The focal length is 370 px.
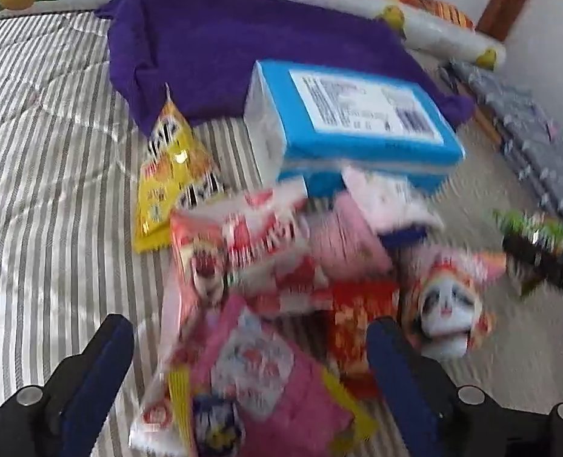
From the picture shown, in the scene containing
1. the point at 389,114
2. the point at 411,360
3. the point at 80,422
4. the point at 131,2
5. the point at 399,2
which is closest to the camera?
the point at 80,422

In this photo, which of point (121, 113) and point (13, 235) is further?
point (121, 113)

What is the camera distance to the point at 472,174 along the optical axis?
36.2cm

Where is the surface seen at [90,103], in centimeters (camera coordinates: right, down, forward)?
(-15.3, -10.2, 26.1)

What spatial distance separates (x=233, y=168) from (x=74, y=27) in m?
0.27

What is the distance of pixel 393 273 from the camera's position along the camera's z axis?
0.24 metres

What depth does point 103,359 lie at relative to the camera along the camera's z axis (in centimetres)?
8.3

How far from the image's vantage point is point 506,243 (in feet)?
0.80

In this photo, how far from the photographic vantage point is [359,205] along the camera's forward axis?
224 mm

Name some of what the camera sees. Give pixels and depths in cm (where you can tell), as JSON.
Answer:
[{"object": "cat-face packet", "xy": [445, 305], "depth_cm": 18.7}, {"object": "yellow packet", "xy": [172, 171], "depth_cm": 19.5}, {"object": "pink packet", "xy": [269, 414]}, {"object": "red-and-white packet", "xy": [251, 244], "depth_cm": 19.4}]

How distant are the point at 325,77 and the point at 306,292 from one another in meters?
0.16

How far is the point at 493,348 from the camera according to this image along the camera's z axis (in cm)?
23.9

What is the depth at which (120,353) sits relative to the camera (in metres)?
0.09

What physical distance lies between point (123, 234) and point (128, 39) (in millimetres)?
175

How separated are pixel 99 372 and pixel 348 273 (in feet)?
0.51

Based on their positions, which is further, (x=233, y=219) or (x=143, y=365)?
(x=233, y=219)

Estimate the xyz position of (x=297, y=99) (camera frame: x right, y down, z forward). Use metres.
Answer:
(0.012, -0.084, 0.231)

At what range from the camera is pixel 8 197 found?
19.3 centimetres
